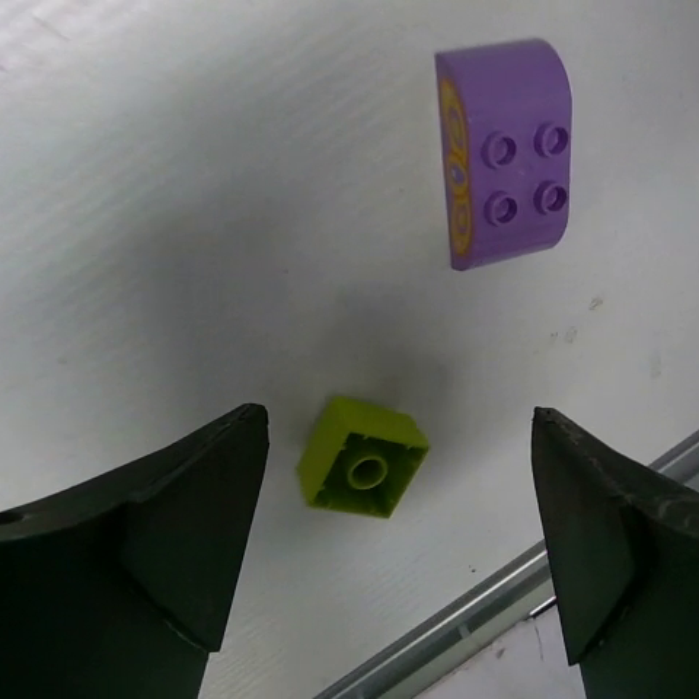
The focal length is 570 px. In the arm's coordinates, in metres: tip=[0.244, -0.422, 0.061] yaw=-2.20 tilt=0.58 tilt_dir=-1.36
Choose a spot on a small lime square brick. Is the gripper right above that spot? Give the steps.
Small lime square brick: pixel (364, 450)
Going straight down, the gripper lands at: (348, 351)
Offset right in the picture ≈ -0.002 m
Offset up in the picture ≈ -0.028 m
Picture right, in the arm's axes = (cos(yaw), sin(yaw)) = (cos(-2.20), sin(-2.20)) = (-0.589, -0.808)
Picture up, in the arm's axes = (-sin(yaw), cos(yaw)) = (0.808, -0.589)
Move = offset right * picture right + offset up * picture up = -0.002 * (-0.589, -0.808) + (-0.028) * (0.808, -0.589) = (-0.021, 0.018) m
New position = tip + move = (0.244, -0.422) + (-0.021, 0.018) = (0.223, -0.404) m
Length of the move = sqrt((-0.021)^2 + 0.018^2) = 0.028 m
Lined up (within 0.02 m)? 0.028 >= 0.02, so no
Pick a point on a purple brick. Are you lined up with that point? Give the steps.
Purple brick: pixel (504, 93)
Going straight down, the gripper lands at: (348, 351)
Offset right in the picture ≈ 0.041 m
Offset up in the picture ≈ 0.076 m
Picture right, in the arm's axes = (cos(yaw), sin(yaw)) = (cos(-2.20), sin(-2.20)) = (-0.589, -0.808)
Picture up, in the arm's axes = (-sin(yaw), cos(yaw)) = (0.808, -0.589)
Move = offset right * picture right + offset up * picture up = 0.041 * (-0.589, -0.808) + 0.076 * (0.808, -0.589) = (0.037, -0.078) m
New position = tip + move = (0.244, -0.422) + (0.037, -0.078) = (0.281, -0.500) m
Length of the move = sqrt(0.037^2 + (-0.078)^2) = 0.086 m
Lined up (within 0.02 m)? 0.086 >= 0.02, so no
